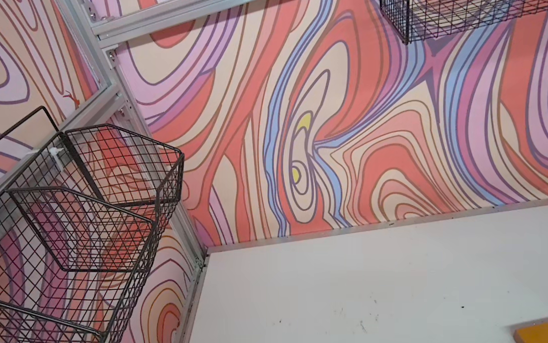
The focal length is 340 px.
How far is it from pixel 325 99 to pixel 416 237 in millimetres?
304

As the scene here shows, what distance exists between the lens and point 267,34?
0.57m

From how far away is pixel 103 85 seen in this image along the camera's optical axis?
0.56 metres

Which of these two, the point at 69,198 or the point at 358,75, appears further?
the point at 358,75

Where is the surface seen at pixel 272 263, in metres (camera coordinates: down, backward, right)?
(0.182, -0.696, -0.004)

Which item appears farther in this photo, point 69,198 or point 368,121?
point 368,121

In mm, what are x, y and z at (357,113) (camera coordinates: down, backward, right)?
(-94, -632, 148)

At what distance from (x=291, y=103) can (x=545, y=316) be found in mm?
490

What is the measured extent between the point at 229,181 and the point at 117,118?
0.786 ft

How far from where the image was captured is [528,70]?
0.59 meters

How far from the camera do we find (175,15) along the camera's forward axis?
1.736ft

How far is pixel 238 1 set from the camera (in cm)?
52.2

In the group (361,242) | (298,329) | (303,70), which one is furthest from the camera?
(361,242)

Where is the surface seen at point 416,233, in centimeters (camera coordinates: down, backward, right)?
(11.7, -67.3, 27.7)

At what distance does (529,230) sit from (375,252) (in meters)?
0.26

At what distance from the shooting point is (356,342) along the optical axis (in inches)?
20.37

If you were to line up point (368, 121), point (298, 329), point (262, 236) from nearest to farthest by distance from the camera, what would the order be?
point (298, 329) < point (368, 121) < point (262, 236)

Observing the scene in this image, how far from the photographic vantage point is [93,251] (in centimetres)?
47.5

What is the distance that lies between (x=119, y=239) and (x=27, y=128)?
0.21m

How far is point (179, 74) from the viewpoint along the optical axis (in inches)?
23.45

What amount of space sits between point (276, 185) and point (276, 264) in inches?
6.07

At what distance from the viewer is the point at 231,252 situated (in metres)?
0.74
